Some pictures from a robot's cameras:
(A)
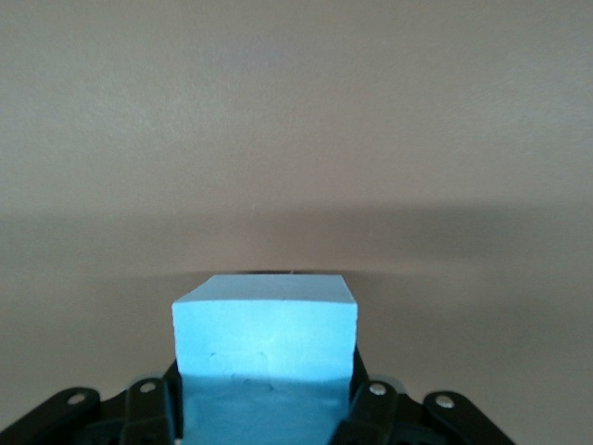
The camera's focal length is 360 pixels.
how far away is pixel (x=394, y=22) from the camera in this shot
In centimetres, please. 17.7
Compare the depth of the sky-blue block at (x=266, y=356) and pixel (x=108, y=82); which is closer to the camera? sky-blue block at (x=266, y=356)
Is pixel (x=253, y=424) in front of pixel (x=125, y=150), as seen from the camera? yes
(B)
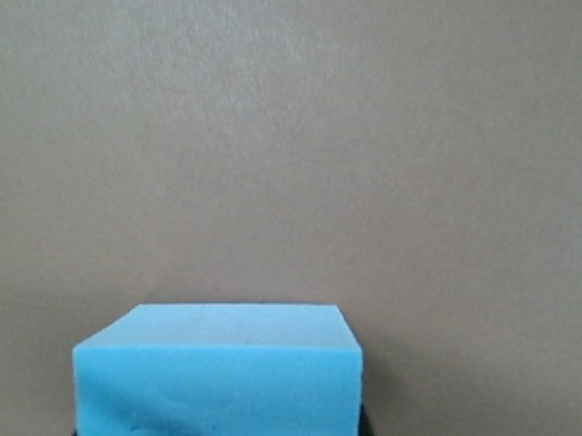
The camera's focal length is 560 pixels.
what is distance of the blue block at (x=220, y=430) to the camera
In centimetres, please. 12.0
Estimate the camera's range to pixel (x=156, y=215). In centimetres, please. 17.4
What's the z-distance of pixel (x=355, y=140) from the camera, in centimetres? 17.5
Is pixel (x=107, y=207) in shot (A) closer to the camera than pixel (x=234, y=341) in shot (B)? no
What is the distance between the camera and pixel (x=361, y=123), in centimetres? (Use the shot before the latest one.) 18.4
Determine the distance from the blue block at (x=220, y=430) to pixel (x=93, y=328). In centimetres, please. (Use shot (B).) 7.3
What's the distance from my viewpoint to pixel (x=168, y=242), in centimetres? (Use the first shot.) 19.6
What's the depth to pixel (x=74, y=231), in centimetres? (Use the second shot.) 17.4
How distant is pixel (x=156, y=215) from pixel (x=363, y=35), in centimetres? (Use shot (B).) 8.5
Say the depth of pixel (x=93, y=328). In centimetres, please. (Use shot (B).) 17.4
